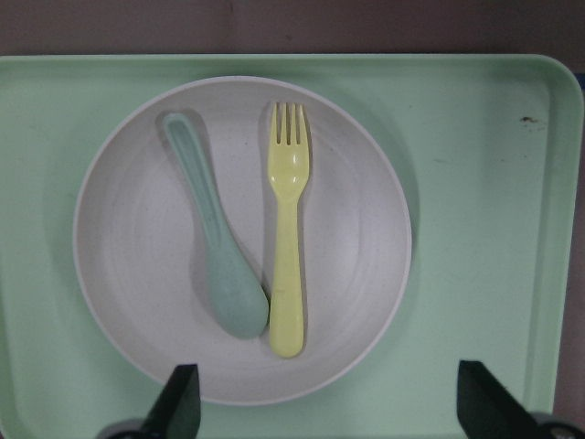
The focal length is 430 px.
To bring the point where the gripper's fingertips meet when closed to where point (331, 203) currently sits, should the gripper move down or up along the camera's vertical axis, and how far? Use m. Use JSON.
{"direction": "up", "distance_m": 0.068}

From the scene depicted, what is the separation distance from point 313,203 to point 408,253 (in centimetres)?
6.5

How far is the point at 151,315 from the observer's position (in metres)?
0.280

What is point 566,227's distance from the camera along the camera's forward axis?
277 mm

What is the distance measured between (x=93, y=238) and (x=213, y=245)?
0.233ft

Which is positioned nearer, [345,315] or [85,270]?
[85,270]

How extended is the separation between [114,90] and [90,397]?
0.676ft

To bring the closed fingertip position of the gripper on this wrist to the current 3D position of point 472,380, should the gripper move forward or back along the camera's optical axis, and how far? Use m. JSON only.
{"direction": "back", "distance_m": 0.028}

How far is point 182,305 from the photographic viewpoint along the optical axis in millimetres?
281

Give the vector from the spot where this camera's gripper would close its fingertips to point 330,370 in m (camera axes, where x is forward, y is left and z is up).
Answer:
(0.113, -0.011, -0.039)

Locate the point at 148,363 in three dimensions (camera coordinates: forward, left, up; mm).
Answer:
(269, 92, -91)

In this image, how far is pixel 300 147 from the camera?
10.05 inches

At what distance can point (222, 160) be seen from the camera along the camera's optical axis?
0.866 ft

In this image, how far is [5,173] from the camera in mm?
265

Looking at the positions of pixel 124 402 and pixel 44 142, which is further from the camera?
pixel 124 402

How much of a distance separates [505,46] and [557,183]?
0.093 m

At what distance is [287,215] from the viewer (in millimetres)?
262

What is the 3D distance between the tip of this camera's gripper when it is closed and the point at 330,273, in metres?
0.120

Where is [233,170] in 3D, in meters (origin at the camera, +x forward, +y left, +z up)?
(0.265, 0.038, 0.031)

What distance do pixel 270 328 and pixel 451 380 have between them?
133 millimetres

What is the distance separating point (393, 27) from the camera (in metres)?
0.258

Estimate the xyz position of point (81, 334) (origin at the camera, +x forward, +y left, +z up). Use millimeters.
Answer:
(284, 142, -77)

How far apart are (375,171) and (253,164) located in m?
0.075

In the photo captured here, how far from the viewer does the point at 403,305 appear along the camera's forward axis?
28.7cm

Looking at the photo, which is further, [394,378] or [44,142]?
[394,378]
